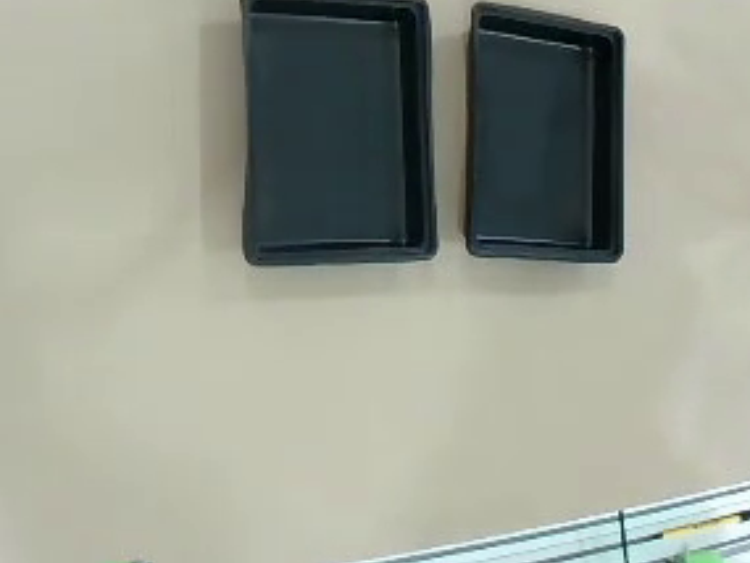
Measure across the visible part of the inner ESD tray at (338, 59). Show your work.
True size ≈ 13.1 cm
Edge pixels: (247, 125), (431, 123)
Apparent size = sqrt((431 - 247)^2 + (125 - 123)^2) = 184 px
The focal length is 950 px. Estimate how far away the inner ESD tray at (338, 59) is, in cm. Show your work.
Distance from the camera = focal length * true size / apparent size = 950 * 13.1 / 184 = 67.6 cm
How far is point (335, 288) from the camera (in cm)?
66.9
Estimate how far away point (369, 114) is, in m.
0.673
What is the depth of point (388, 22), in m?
0.675
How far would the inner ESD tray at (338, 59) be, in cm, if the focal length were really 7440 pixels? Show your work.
Distance from the camera = focal length * true size / apparent size = 7440 * 13.1 / 184 = 529.7 cm
